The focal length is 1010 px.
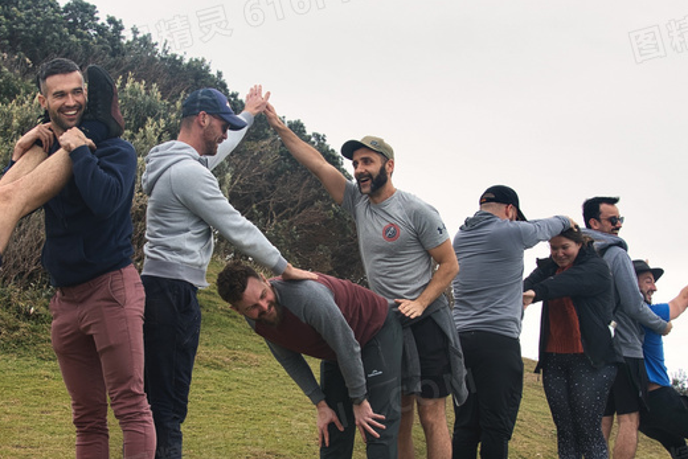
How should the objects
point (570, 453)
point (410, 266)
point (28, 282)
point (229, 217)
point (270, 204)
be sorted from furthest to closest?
point (270, 204)
point (28, 282)
point (570, 453)
point (410, 266)
point (229, 217)

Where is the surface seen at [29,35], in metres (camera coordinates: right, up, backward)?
(-7.33, 4.53, -23.28)

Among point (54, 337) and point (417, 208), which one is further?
point (417, 208)

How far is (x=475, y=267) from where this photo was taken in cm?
651

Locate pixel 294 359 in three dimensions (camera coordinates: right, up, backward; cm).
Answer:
(-27, -71, -548)

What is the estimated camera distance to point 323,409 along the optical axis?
215 inches

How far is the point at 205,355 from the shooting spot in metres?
11.0

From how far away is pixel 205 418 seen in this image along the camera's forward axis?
855 centimetres

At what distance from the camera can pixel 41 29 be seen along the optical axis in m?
23.6

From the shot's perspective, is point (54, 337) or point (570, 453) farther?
point (570, 453)

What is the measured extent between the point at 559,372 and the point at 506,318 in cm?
95

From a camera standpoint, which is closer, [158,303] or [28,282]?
[158,303]

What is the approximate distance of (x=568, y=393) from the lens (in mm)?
7054

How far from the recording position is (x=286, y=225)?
19.2 metres

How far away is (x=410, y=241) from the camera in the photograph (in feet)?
19.6

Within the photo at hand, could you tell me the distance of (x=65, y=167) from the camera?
14.3 feet

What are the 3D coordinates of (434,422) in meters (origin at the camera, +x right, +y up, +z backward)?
(0.53, -1.13, -5.88)

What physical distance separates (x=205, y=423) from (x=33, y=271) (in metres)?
4.05

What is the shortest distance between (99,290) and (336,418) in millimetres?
1628

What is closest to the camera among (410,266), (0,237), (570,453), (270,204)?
(0,237)

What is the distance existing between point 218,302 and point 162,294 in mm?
8506

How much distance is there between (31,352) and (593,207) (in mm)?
5633

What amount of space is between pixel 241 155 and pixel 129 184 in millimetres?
15566
